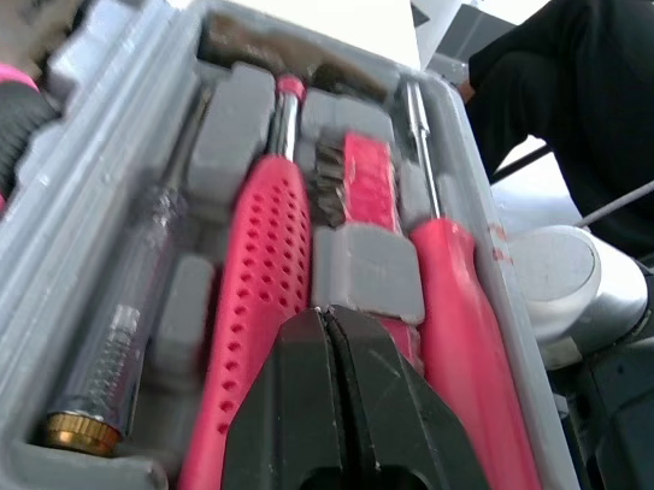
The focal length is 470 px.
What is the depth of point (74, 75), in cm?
12.8
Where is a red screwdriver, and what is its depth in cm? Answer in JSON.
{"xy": [471, 348], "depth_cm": 11.2}
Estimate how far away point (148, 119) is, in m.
0.125
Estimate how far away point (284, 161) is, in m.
0.134
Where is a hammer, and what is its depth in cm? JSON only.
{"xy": [260, 265], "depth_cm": 11.0}
